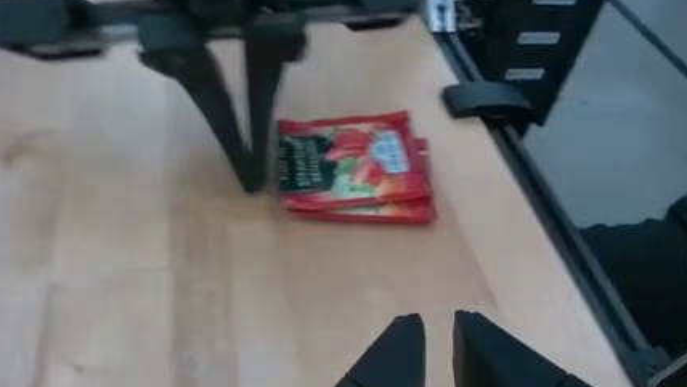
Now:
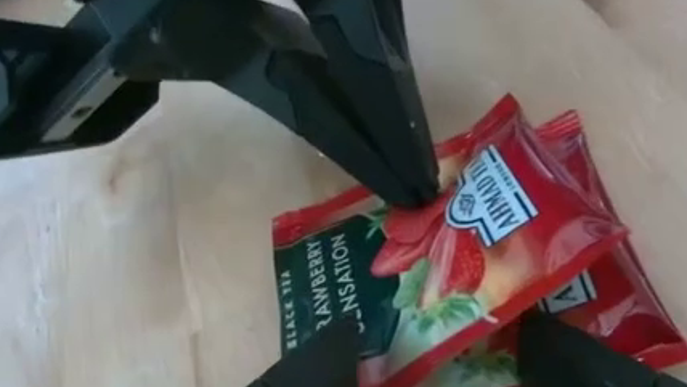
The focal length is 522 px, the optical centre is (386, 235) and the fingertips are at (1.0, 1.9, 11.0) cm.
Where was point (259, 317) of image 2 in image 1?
[110, 286]
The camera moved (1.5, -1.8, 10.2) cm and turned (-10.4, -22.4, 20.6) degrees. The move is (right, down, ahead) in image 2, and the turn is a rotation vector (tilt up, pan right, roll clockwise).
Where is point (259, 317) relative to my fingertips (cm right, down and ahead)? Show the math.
Same point in image 1: (110, 286)
Lens distortion: small
With the camera's turn undone = (110, 286) rotated by (10.4, 22.4, -20.6) degrees = (349, 240)
Parallax in x = 349 - 259 = 90 px
Pixels from centre = 349 - 386 = -37 px
Depth = (focal length * move right - pixels from centre * move ahead) / parallax = (522 * 1.5 - (-37) * 10.2) / 90 = (783 - (-377.4)) / 90 = 1160.4 / 90 = 12.9 cm
Right of the camera = (x - centre x) * depth / focal length = (259 - 386) * 12.9 / 522 = -3.1 cm
Down from the camera = (y - centre y) * depth / focal length = (317 - 235) * 12.9 / 522 = 2.0 cm
From the fingertips = (right, down, depth) - fingertips = (-3.1, 2.0, 12.9) - (1.0, 1.9, 11.0) = (-4.1, 0.1, 1.9) cm
If I closed now, would that point be between the fingertips? no
